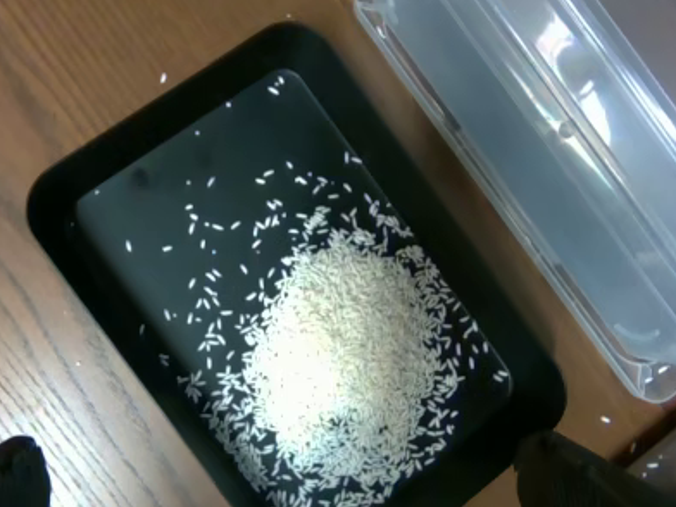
Let me know the depth of the spot at column 337, row 69.
0.334 m
In this photo, does the spot at column 540, row 0 lie less than 0.2 m from the point the shot was taken from? (yes/no)
no
How far back from the lens is the spot at column 188, row 328?
0.314 m
At what distance from the camera does the spot at column 142, row 394 appear?
0.305 m
Estimate the real-world distance between the spot at column 169, row 250 and the spot at column 142, row 394.
0.083 m
